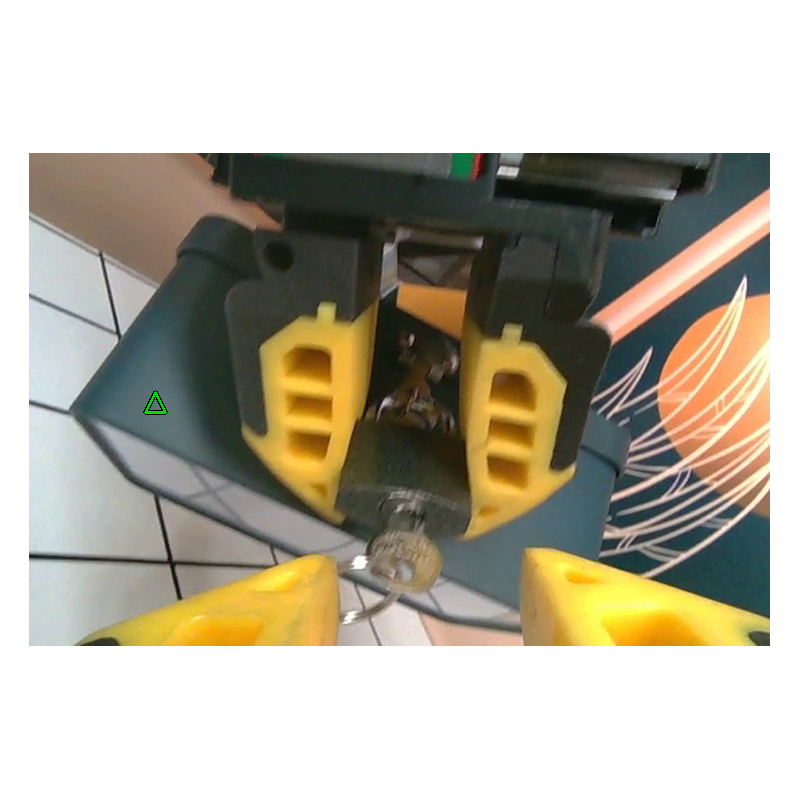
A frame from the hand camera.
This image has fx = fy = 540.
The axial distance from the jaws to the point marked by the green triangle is 6 cm.
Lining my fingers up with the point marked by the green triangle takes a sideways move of 7 cm left.
